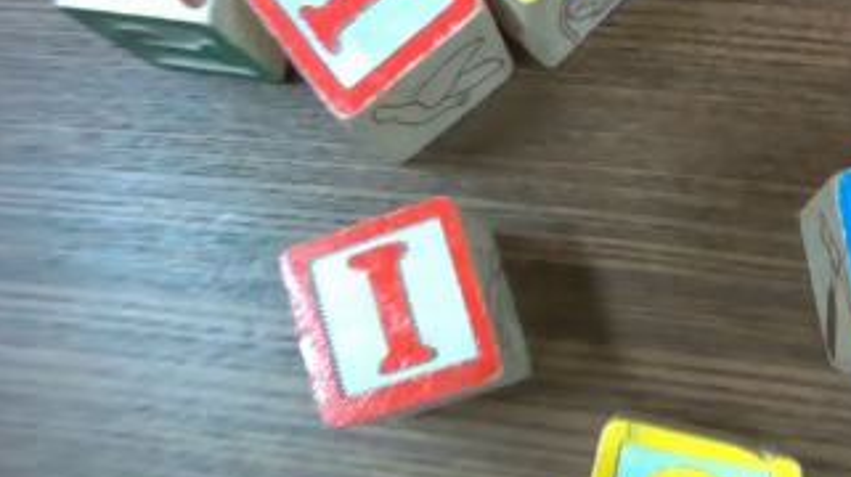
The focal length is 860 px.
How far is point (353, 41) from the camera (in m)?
0.136
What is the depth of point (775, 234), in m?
0.157
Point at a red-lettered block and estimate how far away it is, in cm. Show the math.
Pixel: (414, 343)
Endpoints: (374, 219), (431, 406)
Apparent size = sqrt((431 - 374)**2 + (406 - 219)**2) = 195 px
True size ~ 3.1 cm
Depth = focal length * true size / apparent size = 860 * 3.1 / 195 = 13.7 cm
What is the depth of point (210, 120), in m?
0.174
